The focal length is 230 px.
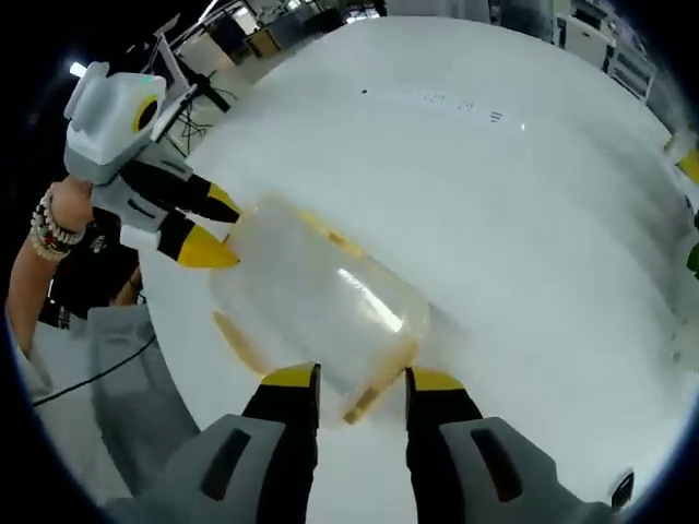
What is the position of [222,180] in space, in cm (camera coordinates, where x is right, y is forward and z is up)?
(-25.1, 35.1, 15.7)

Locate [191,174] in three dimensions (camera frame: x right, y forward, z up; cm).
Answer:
(-14.5, 15.0, 8.0)

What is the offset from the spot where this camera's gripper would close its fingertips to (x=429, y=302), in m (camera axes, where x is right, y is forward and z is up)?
(0.048, 0.059, 0.024)

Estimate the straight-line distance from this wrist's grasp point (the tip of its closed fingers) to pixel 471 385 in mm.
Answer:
95

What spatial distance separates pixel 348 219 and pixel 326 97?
0.901 feet

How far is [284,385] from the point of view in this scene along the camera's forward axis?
8.2 cm

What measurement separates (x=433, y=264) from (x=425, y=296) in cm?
2.9

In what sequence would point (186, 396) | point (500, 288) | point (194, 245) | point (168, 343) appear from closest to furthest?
1. point (194, 245)
2. point (500, 288)
3. point (186, 396)
4. point (168, 343)

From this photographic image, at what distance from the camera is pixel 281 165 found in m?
0.300

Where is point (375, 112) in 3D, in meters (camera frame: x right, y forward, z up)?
(0.023, 0.275, 0.217)

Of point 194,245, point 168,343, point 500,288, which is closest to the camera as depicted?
point 194,245

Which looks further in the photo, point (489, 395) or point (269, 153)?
point (269, 153)

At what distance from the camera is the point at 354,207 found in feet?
0.775

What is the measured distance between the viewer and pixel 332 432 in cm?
17.6

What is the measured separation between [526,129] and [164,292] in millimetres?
646

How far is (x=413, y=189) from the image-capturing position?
221 mm

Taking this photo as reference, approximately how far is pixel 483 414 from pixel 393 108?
1.215 feet

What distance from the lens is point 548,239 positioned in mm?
162

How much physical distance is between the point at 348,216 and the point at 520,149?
8.58 inches

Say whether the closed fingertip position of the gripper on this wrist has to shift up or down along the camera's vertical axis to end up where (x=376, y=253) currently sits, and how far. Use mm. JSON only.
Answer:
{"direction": "up", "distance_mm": 67}

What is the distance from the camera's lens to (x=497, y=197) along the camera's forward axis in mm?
190

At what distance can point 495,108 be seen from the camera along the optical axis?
0.218 meters

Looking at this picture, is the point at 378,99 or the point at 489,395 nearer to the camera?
the point at 489,395

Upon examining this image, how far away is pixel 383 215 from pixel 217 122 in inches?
25.39

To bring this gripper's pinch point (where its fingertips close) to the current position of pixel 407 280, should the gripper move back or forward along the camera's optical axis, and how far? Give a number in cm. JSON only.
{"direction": "forward", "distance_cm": 7.0}

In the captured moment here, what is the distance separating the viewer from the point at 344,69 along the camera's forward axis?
1.168ft

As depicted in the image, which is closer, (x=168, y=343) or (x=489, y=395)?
(x=489, y=395)
